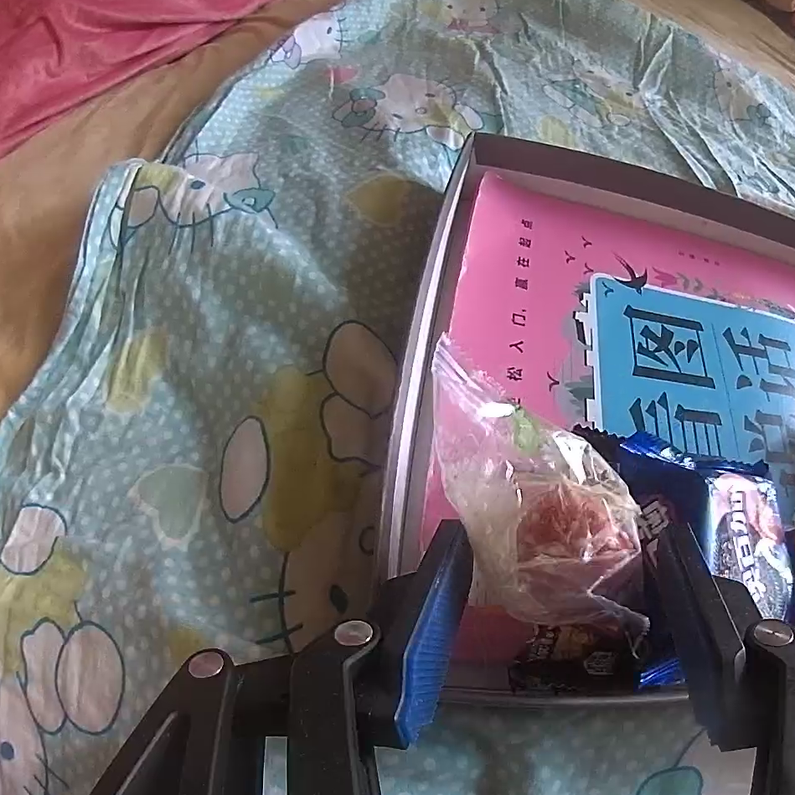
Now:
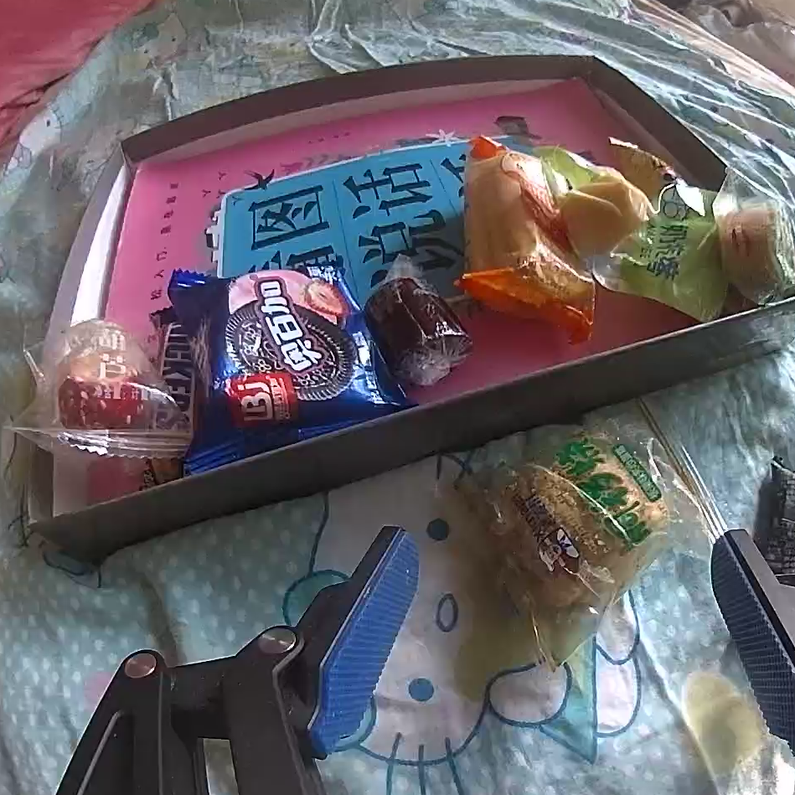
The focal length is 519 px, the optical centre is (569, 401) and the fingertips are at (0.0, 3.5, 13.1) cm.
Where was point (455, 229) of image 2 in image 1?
out of view
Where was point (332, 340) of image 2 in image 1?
[773, 573]
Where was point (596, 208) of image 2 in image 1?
out of view
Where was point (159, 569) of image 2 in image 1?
[527, 747]
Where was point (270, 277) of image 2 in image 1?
[738, 489]
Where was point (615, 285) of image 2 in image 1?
out of view
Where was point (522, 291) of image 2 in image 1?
out of view
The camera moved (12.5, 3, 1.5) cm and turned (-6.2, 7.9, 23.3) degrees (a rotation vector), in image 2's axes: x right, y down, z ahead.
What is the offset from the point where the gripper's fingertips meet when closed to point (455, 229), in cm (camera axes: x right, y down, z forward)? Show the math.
Match in image 1: out of view, so can't triangulate
Depth ~ 20.9 cm
Right of the camera ~ -4.9 cm
Down from the camera ~ -7.4 cm
From the fingertips = (right, down, depth) - fingertips = (-4.9, -7.4, 20.9) - (0.0, 3.5, 13.1) = (-4.9, -10.9, 7.8) cm
Between the fingers? no
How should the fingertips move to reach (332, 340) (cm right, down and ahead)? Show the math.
Match in image 1: (773, 573)
Lens distortion: too large to triangulate
Depth ~ 14.2 cm
Right of the camera ~ -7.0 cm
Down from the camera ~ -1.8 cm
From the fingertips = (right, down, depth) - fingertips = (-7.0, -1.8, 14.2) - (0.0, 3.5, 13.1) = (-7.0, -5.3, 1.1) cm
Between the fingers? no
